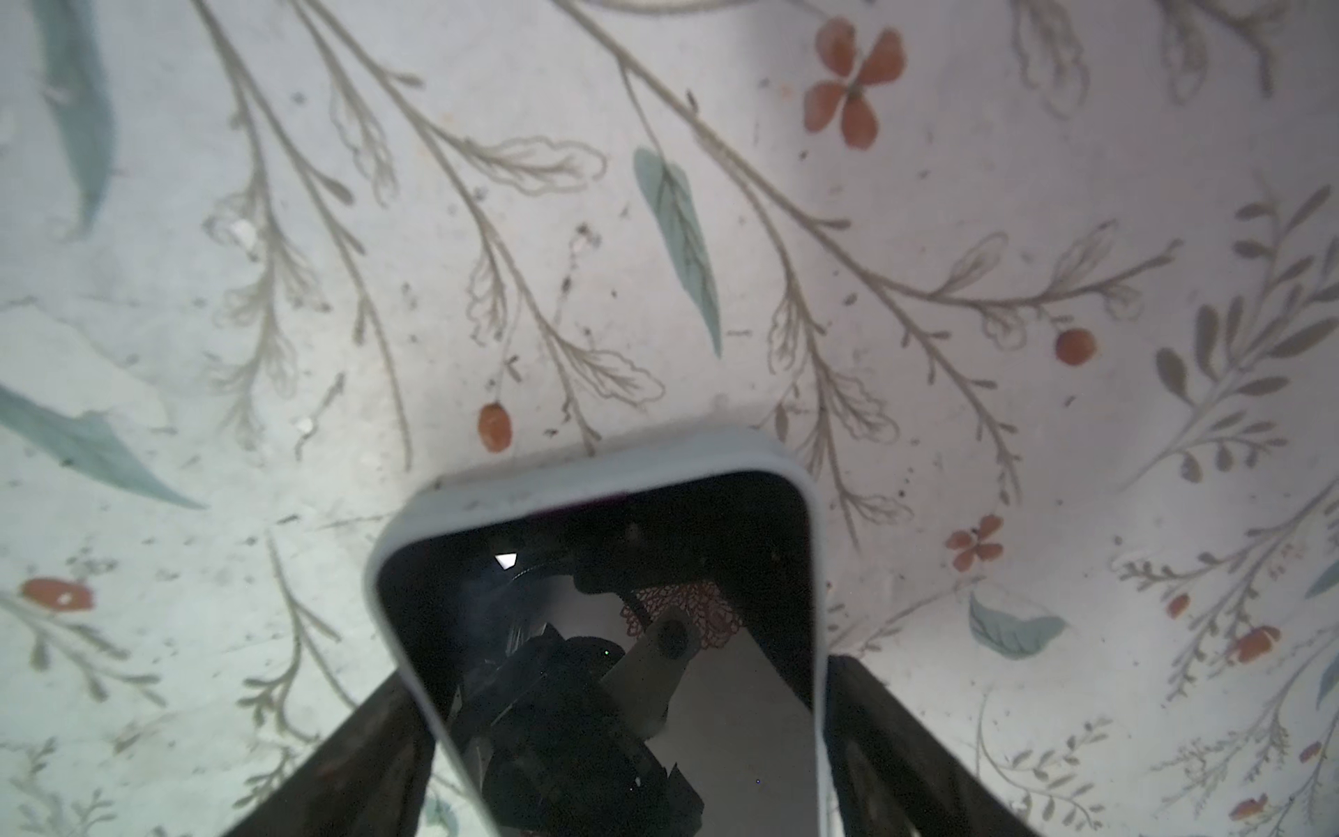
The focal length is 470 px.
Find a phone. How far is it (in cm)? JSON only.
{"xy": [593, 600], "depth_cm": 7.7}
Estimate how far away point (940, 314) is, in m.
0.074
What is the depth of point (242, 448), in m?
0.073
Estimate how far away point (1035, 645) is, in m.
0.103
